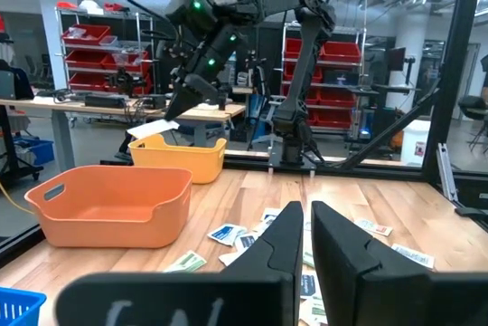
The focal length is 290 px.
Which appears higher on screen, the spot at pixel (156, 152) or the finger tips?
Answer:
The spot at pixel (156, 152).
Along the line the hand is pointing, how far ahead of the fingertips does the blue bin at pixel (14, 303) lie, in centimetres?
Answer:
Roughly 10.0 cm.
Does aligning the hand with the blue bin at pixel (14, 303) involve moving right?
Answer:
nope
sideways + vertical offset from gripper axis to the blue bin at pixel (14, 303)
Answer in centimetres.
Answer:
Left by 24.4 cm, down by 14.5 cm.
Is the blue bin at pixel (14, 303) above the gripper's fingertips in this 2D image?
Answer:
Nope.
